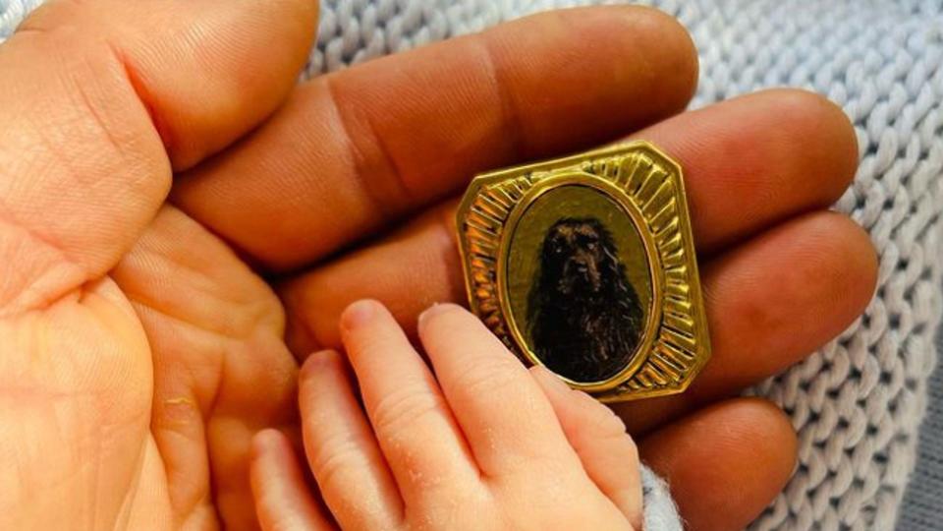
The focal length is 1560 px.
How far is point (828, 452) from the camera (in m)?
0.22
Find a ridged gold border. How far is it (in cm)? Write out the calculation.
Position in the image: (667, 264)
Endpoints: (476, 177), (708, 338)
Size in pixels = sqrt((708 - 476)^2 + (338 - 177)^2) = 282 px
Real size ≈ 3.7 cm
Distance = focal length * real size / size in pixels = 1560 * 3.7 / 282 = 20.5 cm
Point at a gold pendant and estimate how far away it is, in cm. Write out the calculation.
Position in the image: (590, 269)
Endpoints: (500, 171), (691, 380)
Size in pixels = sqrt((691 - 500)^2 + (380 - 171)^2) = 283 px
Real size ≈ 3.7 cm
Distance = focal length * real size / size in pixels = 1560 * 3.7 / 283 = 20.4 cm
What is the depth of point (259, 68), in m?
0.20
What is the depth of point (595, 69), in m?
0.20
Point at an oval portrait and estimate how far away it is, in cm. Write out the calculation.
Position in the image: (578, 282)
Endpoints: (562, 184), (593, 383)
Size in pixels = sqrt((593 - 562)^2 + (383 - 184)^2) = 201 px
Real size ≈ 2.6 cm
Distance = focal length * real size / size in pixels = 1560 * 2.6 / 201 = 20.2 cm
